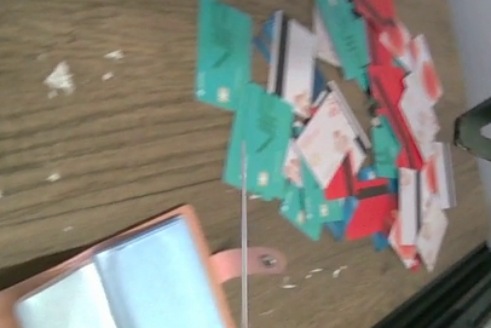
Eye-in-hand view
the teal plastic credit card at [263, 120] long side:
8.7 cm
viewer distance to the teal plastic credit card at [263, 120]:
39.0 cm
